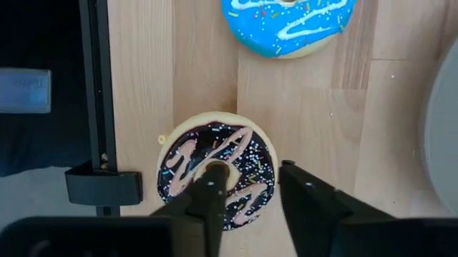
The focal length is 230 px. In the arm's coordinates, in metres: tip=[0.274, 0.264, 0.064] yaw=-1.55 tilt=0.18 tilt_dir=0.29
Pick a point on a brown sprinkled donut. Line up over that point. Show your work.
Brown sprinkled donut: pixel (252, 165)
Going straight down, the gripper lands at: (250, 148)
Offset right in the image ~ 0.002 m
Offset up in the image ~ -0.012 m
Image right, in the arm's axes = (cos(yaw), sin(yaw)) = (cos(-1.55), sin(-1.55)) = (0.021, -1.000)
Image up, in the arm's axes = (-sin(yaw), cos(yaw)) = (1.000, 0.021)
Move = offset right * image right + offset up * image up = 0.002 * (0.021, -1.000) + (-0.012) * (1.000, 0.021) = (-0.012, -0.002) m
Goal = tip + move = (0.274, 0.264) + (-0.012, -0.002) = (0.262, 0.262) m
Distance to move = sqrt((-0.012)**2 + (-0.002)**2) = 0.012 m
Lined up already (within 0.02 m)? 0.012 < 0.02, so yes
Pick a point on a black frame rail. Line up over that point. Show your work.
Black frame rail: pixel (94, 107)
Going straight down, the gripper lands at: (250, 148)
Offset right in the image ~ -0.116 m
Offset up in the image ~ 0.022 m
Image right, in the arm's axes = (cos(yaw), sin(yaw)) = (cos(-1.55), sin(-1.55)) = (0.021, -1.000)
Image up, in the arm's axes = (-sin(yaw), cos(yaw)) = (1.000, 0.021)
Move = offset right * image right + offset up * image up = -0.116 * (0.021, -1.000) + 0.022 * (1.000, 0.021) = (0.020, 0.116) m
Goal = tip + move = (0.274, 0.264) + (0.020, 0.116) = (0.294, 0.380) m
Distance to move = sqrt(0.020**2 + 0.116**2) = 0.118 m
Lined up already (within 0.02 m)? 0.118 >= 0.02, so no
